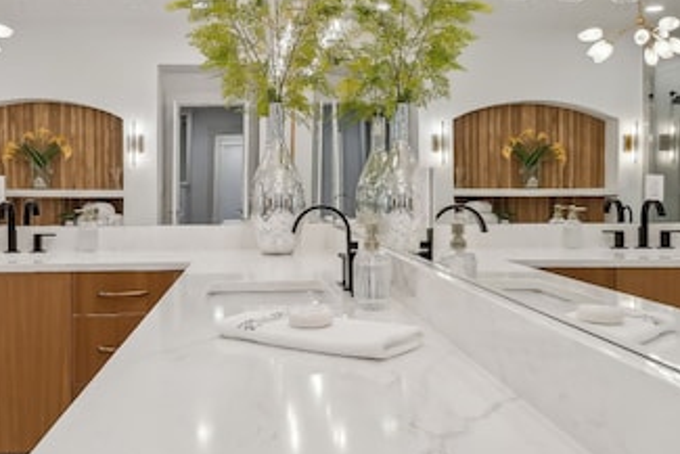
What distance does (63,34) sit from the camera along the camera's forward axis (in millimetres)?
2526

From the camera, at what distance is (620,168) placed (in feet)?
2.42

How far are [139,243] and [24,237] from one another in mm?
466

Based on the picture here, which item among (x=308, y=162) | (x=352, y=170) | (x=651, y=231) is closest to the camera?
(x=651, y=231)

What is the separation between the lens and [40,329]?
8.33 feet

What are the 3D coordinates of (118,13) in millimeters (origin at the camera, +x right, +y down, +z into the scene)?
(-865, -832, 2658)

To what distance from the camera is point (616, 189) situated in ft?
2.65

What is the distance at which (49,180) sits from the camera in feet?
8.87

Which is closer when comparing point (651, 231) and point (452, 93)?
point (651, 231)

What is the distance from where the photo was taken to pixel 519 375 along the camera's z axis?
37.1 inches

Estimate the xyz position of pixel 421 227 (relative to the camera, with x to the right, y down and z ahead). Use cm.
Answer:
(17, 0, 154)

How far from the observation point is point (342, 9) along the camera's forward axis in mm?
2049

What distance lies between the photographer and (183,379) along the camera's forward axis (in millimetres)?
939

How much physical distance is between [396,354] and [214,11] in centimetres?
199

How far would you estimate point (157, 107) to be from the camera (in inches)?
101

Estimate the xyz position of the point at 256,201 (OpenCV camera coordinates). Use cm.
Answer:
(-32, -10, 266)

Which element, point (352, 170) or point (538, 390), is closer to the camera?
point (538, 390)

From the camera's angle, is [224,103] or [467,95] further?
[224,103]

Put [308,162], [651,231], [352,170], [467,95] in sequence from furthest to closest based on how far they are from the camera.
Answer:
1. [308,162]
2. [352,170]
3. [467,95]
4. [651,231]

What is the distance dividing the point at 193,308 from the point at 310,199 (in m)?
1.11

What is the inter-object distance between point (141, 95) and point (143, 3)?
1.39ft

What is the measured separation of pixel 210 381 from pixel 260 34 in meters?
1.99

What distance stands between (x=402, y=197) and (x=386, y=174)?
0.13 meters
